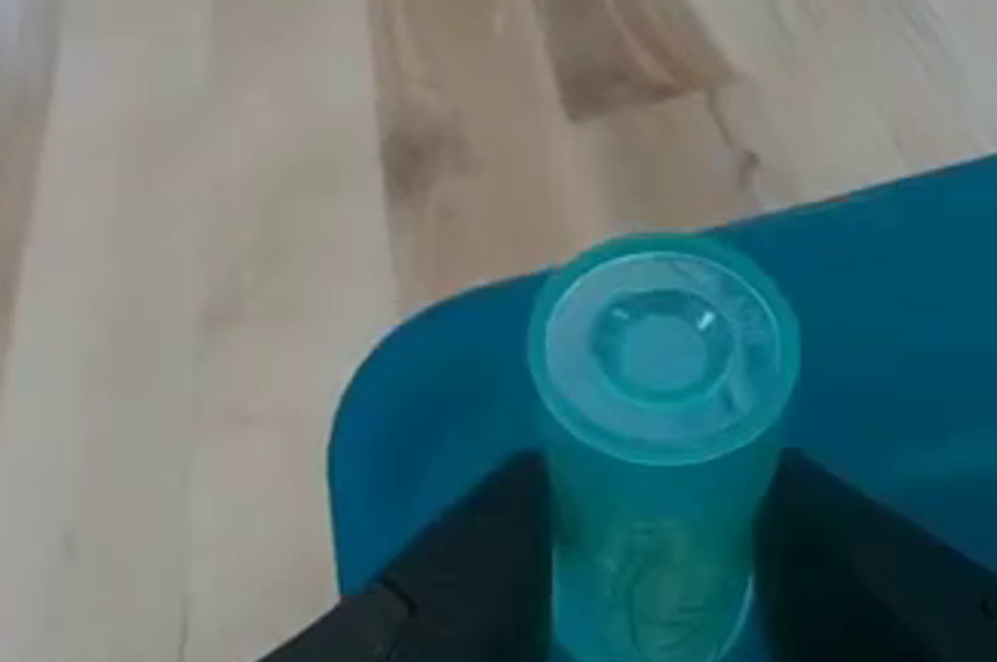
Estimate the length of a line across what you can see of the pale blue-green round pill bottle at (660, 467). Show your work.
Physical size ≈ 2.0 cm
Opposite edges: (550, 467), (774, 467)
Size in the image = 774 − 550 = 224 px
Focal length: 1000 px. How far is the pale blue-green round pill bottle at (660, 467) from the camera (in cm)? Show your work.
Depth = focal length × physical size ÷ size in the image = 1000 × 2.0 ÷ 224 = 8.9 cm
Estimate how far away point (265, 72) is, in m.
0.26
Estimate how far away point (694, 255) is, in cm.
9.2
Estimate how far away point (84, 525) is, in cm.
18.8
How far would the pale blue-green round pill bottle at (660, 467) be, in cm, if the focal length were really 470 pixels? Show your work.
Depth = focal length × physical size ÷ size in the image = 470 × 2.0 ÷ 224 = 4.2 cm
